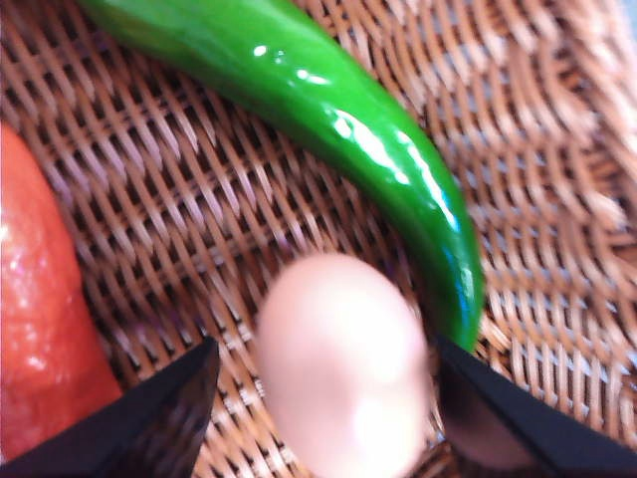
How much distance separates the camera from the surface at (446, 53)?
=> 12 cm.
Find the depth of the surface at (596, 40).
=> 9 cm.
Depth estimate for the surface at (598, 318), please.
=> 12 cm.
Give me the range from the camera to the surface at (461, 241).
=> 12 cm.
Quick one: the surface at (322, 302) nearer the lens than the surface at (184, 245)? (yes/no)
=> Yes.
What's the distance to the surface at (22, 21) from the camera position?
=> 12 cm.
